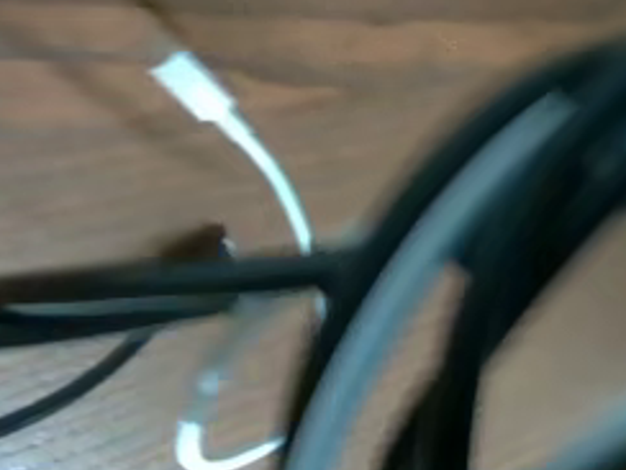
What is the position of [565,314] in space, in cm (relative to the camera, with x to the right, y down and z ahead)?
(10.2, 3.2, 32.4)

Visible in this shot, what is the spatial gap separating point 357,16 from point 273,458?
14.3cm

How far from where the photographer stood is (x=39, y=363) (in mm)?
233

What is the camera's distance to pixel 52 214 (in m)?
0.232

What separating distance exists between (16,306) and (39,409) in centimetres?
2.8

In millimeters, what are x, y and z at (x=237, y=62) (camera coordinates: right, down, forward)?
(-21, -50, 254)

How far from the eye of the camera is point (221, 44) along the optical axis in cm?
25.1

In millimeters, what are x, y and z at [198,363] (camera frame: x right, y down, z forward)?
(-32, 38, 254)

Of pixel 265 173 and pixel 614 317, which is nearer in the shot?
pixel 265 173

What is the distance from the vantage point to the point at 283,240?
10.40 inches

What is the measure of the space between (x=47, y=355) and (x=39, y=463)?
2.9 centimetres

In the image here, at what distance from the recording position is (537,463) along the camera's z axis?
12.72 inches

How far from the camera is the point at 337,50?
0.269 m

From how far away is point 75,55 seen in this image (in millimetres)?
233

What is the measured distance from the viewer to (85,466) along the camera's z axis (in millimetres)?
241

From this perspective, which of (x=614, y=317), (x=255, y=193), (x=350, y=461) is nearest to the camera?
(x=255, y=193)

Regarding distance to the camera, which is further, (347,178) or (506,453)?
(506,453)

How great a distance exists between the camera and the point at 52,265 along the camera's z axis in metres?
0.233

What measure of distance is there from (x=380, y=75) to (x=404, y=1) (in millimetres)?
27

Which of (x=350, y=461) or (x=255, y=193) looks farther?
(x=350, y=461)

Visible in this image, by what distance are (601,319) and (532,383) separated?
0.046 m

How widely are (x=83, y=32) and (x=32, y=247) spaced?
5.8cm

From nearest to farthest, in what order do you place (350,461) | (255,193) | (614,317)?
(255,193) < (350,461) < (614,317)
